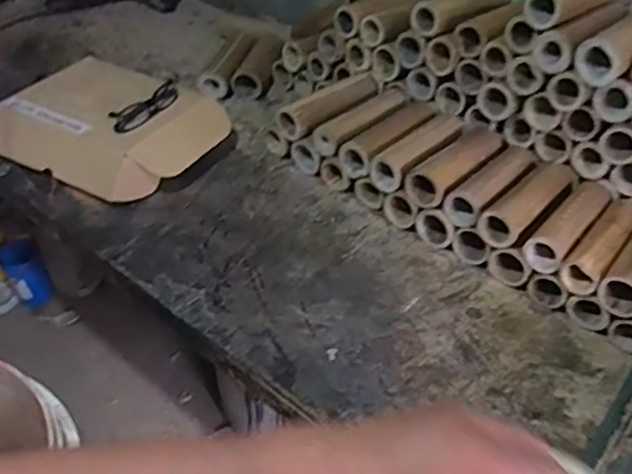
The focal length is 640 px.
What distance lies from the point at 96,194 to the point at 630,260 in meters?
0.72

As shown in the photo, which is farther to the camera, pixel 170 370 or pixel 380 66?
pixel 170 370

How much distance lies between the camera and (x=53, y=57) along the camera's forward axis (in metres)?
1.26

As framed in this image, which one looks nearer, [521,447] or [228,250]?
[521,447]

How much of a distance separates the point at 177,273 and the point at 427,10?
527 millimetres

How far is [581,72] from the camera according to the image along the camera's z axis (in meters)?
0.80

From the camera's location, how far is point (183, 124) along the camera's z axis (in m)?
0.97

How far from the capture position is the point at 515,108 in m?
0.91

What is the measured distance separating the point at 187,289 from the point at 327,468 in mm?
501

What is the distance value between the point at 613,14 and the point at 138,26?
0.97 metres

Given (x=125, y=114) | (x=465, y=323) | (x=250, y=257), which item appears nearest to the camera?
(x=465, y=323)

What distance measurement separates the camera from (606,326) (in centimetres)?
76.8

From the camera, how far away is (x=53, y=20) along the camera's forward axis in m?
1.38

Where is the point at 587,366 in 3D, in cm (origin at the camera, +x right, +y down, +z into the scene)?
(32.1, 15.3, 73.9)

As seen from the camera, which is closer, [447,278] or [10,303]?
[447,278]

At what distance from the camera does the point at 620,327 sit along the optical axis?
76.8 centimetres

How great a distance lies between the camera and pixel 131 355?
142.8 centimetres

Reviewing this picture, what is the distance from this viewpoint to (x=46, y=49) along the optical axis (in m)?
1.27

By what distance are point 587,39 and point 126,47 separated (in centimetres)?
91.1

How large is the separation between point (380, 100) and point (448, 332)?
1.391ft

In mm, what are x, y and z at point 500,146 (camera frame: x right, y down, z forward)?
(275, -135, 937)

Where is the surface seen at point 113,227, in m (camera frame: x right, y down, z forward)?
(-0.283, -0.013, 0.904)

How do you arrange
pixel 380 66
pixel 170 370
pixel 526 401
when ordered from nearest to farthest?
pixel 526 401 → pixel 380 66 → pixel 170 370
